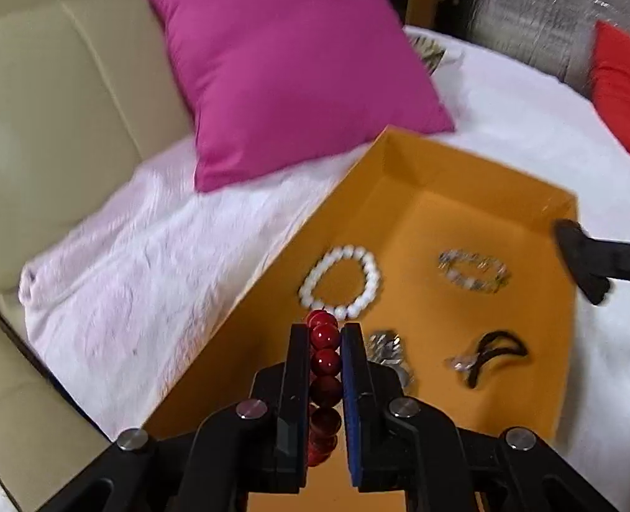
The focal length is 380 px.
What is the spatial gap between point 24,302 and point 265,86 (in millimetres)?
320

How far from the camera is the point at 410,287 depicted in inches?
11.65

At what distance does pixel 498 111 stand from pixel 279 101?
0.438m

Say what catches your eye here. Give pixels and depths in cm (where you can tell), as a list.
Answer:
- beige sofa (20, 77): 27.4 cm
- magenta cushion (281, 45): 34.8 cm
- white bead bracelet (340, 272)
- orange tray (481, 178): 33.7 cm
- red bead bracelet (325, 369)
- multicoloured bead bracelet (472, 270)

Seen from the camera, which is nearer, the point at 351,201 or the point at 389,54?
the point at 351,201

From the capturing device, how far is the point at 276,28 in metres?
0.346

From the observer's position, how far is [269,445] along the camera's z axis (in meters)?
0.073

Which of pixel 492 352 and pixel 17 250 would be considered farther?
pixel 17 250

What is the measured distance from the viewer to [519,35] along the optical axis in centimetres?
86.9

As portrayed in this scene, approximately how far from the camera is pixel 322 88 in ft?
1.238

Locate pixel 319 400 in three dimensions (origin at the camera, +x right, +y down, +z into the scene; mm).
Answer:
(1, 42, 107)

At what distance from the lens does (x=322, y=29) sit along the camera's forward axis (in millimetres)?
374

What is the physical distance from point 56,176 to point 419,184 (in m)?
0.373

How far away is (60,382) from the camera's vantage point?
266mm

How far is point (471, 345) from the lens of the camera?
0.259 m

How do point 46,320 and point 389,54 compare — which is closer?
point 46,320

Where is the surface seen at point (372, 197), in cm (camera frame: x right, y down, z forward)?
(5.7, -5.7, 37.0)

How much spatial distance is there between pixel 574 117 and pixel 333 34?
19.44 inches
